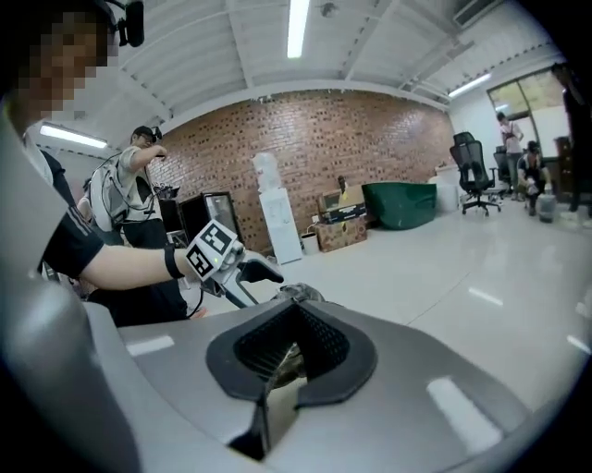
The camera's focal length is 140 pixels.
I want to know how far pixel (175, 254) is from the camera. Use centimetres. ~23.7 cm
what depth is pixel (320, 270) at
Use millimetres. ~1253 mm
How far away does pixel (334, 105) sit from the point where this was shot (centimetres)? ~175.9 cm
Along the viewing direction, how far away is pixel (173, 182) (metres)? ~1.672 m
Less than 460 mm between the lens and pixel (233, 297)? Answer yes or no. Yes
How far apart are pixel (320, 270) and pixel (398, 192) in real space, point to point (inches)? ~51.7 in
